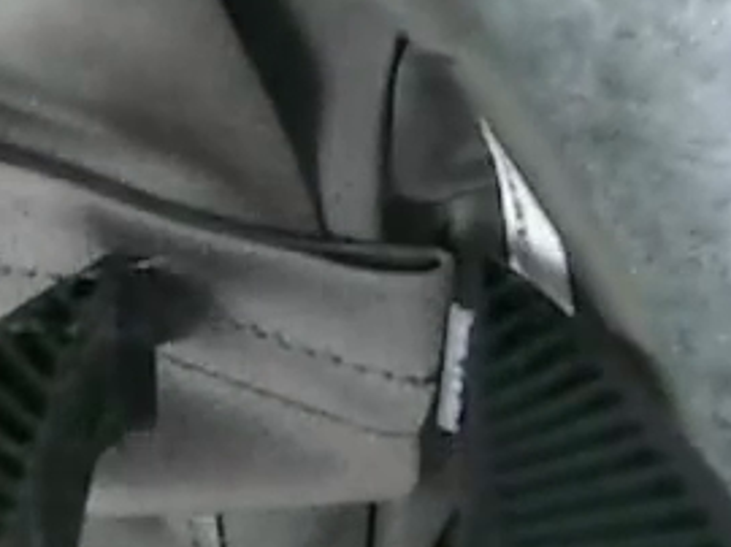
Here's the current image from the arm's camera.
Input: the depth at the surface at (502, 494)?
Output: The camera is 0.100 m from the surface at (502, 494).
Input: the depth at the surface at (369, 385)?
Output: The camera is 0.131 m from the surface at (369, 385).
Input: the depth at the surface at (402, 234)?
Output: The camera is 0.128 m from the surface at (402, 234).
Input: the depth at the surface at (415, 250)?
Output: The camera is 0.126 m from the surface at (415, 250).
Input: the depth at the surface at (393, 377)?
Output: The camera is 0.130 m from the surface at (393, 377).
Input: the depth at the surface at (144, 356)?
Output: The camera is 0.127 m from the surface at (144, 356).
